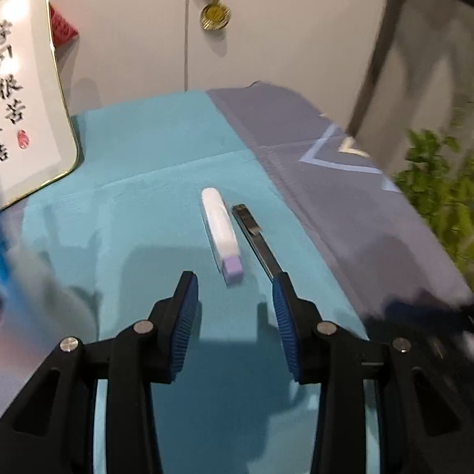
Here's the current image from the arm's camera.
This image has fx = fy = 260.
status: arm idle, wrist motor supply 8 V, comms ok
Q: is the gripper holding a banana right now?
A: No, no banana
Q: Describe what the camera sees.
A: Two black gripper fingers reach over a teal and grey cloth holding a white stick-shaped item with a purple end and a slim dark tool, with calligraphy at the left and a leafy plant at the right.
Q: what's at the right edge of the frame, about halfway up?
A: A green leafy plant
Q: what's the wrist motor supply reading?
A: The wrist motor supply is at 8 V.
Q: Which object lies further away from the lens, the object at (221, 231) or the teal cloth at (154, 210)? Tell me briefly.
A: My answer is the teal cloth.
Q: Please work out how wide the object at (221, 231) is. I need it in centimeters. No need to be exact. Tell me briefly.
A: About 2 cm, judging by the image.
